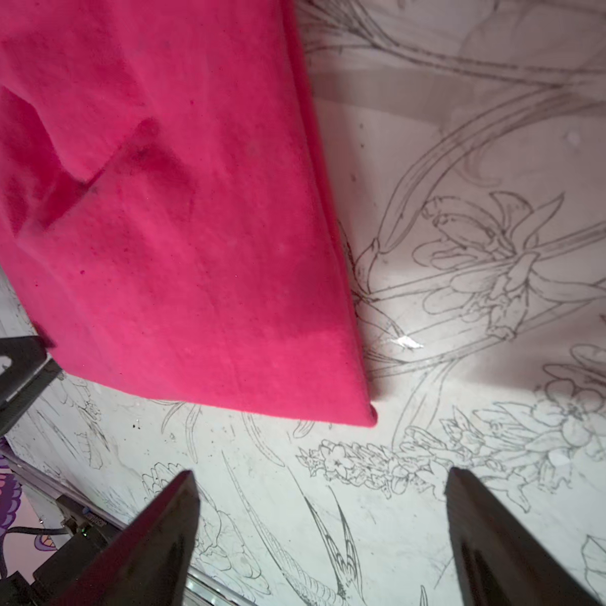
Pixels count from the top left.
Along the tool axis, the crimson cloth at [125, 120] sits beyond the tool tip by 69 mm.
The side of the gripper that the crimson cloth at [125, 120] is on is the left.
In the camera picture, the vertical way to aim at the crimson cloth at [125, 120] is up.
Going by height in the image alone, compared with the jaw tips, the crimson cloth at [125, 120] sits higher.
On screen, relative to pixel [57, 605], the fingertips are higher.
